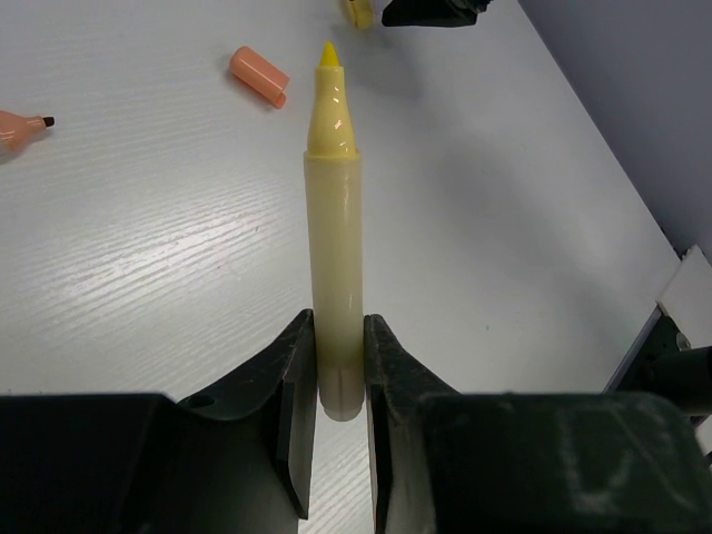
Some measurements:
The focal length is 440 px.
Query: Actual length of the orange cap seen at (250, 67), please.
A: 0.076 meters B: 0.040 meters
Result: B
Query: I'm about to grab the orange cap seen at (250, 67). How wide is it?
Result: 0.022 meters
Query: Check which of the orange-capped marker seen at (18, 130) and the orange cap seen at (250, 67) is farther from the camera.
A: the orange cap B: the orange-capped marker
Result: A
